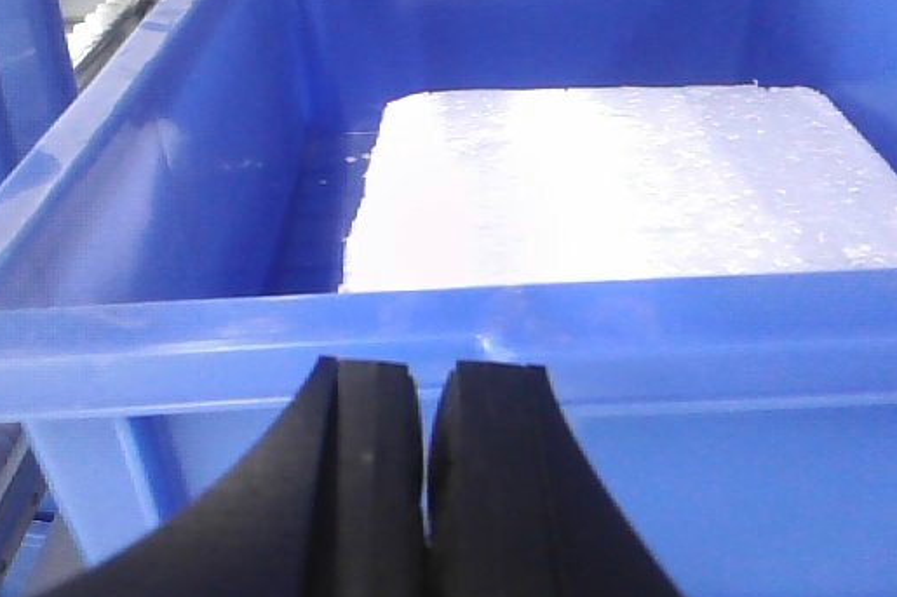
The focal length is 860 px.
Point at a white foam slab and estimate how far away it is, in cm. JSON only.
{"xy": [495, 187], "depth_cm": 40.0}
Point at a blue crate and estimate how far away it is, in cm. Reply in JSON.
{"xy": [192, 282], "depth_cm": 32.8}
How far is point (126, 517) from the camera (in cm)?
20.1
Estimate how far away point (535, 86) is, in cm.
61.8
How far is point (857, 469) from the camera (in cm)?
19.1
